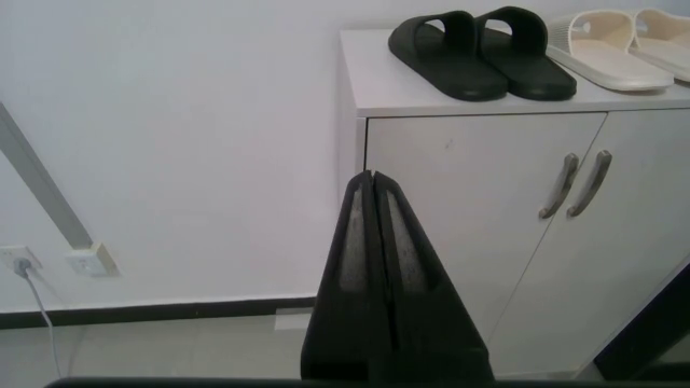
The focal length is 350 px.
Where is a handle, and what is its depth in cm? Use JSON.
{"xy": [605, 156], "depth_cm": 33.5}
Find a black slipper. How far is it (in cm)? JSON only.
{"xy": [439, 54], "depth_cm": 34.8}
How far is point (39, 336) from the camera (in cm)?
80.1
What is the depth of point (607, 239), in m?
0.429
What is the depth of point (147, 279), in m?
0.753
